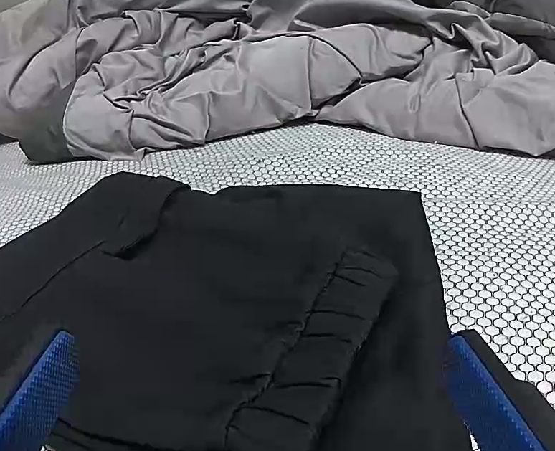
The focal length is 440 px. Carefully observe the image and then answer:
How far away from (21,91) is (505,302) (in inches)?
32.95

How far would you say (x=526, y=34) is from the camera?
54.0cm

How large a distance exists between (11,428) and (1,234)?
0.45 metres

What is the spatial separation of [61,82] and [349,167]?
1.889ft

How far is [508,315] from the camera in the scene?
0.864 ft

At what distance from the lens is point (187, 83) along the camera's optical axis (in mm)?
678

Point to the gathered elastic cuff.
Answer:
(312,355)

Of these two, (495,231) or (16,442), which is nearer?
(16,442)

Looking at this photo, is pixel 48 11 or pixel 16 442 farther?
pixel 48 11

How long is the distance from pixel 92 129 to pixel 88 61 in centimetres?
22.4

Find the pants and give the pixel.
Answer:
(211, 341)

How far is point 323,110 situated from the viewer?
64.8cm

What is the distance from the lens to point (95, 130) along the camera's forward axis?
625 millimetres

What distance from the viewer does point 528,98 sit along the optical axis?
1.575 ft

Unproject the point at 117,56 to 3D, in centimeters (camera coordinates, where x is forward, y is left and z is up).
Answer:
(72.5, 28.7, 30.3)

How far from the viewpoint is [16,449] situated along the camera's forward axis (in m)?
0.07

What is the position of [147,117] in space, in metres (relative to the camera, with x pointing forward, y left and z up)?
(0.642, 0.196, 0.162)

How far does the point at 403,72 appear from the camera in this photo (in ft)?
2.06

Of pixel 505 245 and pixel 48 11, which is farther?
pixel 48 11
